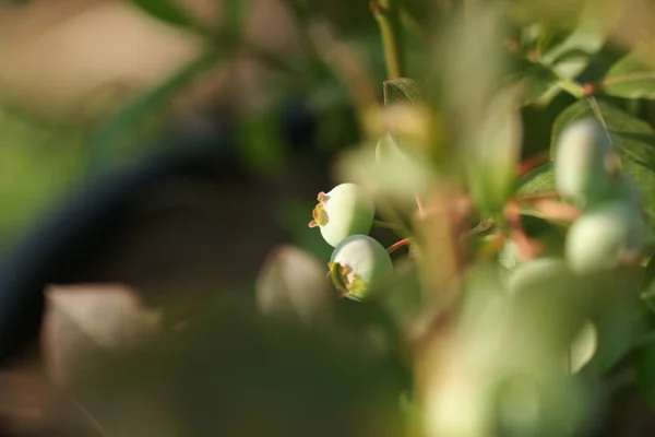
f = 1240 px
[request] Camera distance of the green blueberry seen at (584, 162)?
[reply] Approximately 171 millimetres
